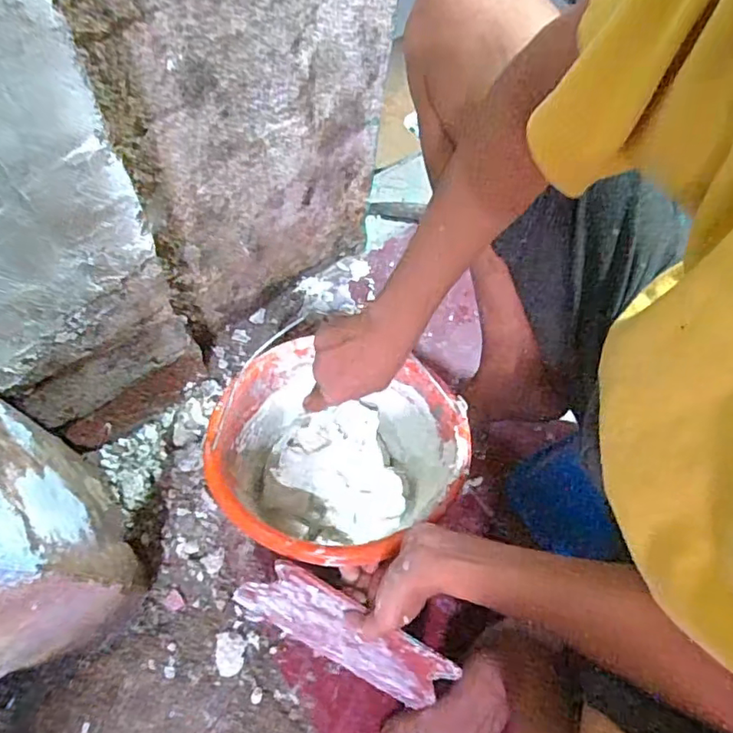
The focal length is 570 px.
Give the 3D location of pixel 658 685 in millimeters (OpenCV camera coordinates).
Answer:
(168, 184, 327)

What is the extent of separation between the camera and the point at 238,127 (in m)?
0.49

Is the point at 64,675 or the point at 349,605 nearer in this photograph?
the point at 349,605

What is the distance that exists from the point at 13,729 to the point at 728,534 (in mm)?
688

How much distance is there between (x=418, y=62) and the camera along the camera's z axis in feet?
1.53

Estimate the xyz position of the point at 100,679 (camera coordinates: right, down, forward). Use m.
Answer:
(-0.278, 0.328, 0.593)

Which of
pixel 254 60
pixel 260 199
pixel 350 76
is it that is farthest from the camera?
pixel 260 199

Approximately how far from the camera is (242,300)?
0.73 m

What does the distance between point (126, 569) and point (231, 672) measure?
0.539 feet

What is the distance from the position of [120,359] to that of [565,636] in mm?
470

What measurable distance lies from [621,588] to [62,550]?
389 mm

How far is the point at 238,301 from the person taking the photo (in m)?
0.73

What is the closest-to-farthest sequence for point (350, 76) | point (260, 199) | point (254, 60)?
point (254, 60)
point (350, 76)
point (260, 199)

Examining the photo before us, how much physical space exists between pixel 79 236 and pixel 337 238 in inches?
15.86

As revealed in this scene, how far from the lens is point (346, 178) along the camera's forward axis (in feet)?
2.20

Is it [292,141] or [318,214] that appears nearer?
[292,141]

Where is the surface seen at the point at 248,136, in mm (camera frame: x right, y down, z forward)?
(-107, -209, 513)

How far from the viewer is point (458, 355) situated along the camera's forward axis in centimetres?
78.5

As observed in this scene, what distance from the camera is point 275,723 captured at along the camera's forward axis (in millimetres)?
585

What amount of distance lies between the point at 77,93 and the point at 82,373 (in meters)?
0.30

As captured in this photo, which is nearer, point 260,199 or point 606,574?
point 606,574

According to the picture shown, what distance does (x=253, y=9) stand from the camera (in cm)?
41.9

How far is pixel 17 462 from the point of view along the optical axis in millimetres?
437
